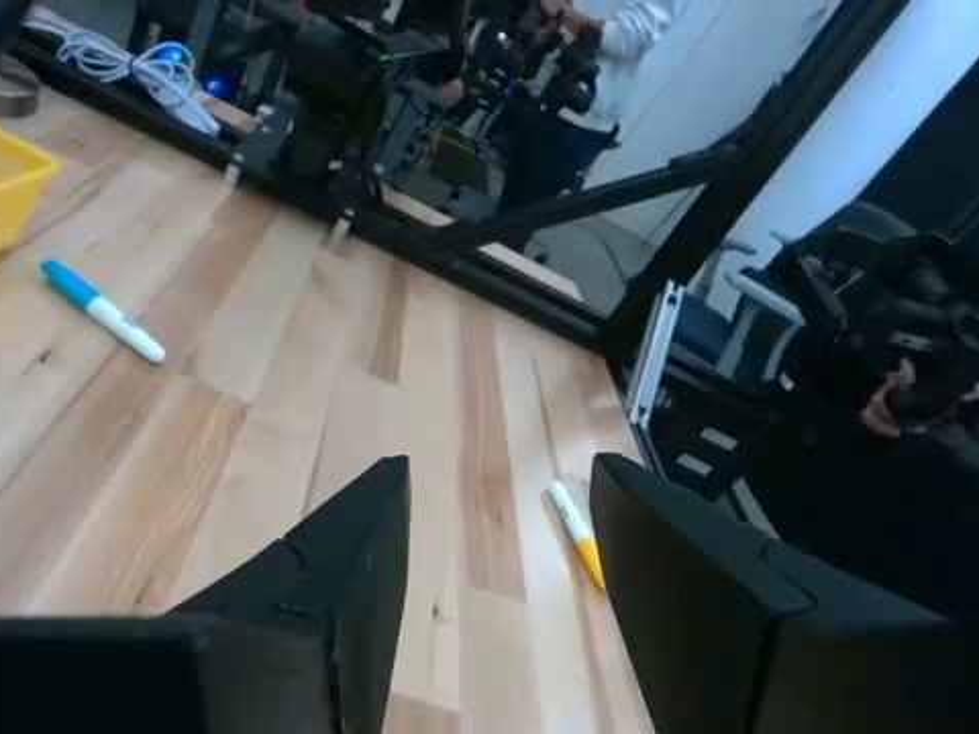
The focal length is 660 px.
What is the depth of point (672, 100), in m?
4.02
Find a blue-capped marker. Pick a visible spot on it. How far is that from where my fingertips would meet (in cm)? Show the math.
Where the fingertips would meet: pixel (508, 488), depth ≈ 11.0 cm
Blue-capped marker: pixel (68, 284), depth ≈ 36.5 cm
Forward = object depth - fingertip depth = 36.5 - 11.0 = 25.5 cm
Right of the fingertips ≈ -22.1 cm
Down from the fingertips ≈ -6.9 cm
Straight-line distance = √(forward² + right² + down²) = √(25.5² + (-22.1)² + (-6.9)²) = 34.4 cm
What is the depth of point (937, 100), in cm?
266.1
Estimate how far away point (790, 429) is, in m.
0.76
